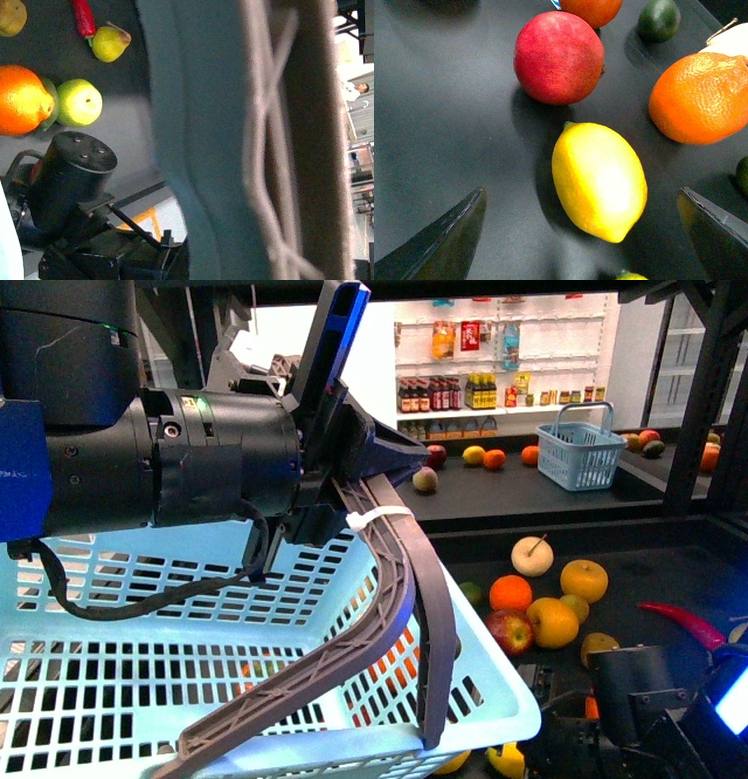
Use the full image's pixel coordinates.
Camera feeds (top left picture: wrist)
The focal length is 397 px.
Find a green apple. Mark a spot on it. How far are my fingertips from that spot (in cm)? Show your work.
Where the fingertips would meet: pixel (235, 195), depth ~ 10.2 cm
Green apple: pixel (79, 100), depth ~ 61.2 cm
Ahead = object depth - fingertip depth = 61.2 - 10.2 = 51.0 cm
Right of the fingertips ~ -19.5 cm
Down from the fingertips ~ -3.9 cm
Distance = sqrt(ahead**2 + right**2 + down**2) = sqrt(51.0**2 + (-19.5)**2 + (-3.9)**2) = 54.7 cm
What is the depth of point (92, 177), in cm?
33.2
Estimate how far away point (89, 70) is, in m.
0.75
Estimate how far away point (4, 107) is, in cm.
47.4
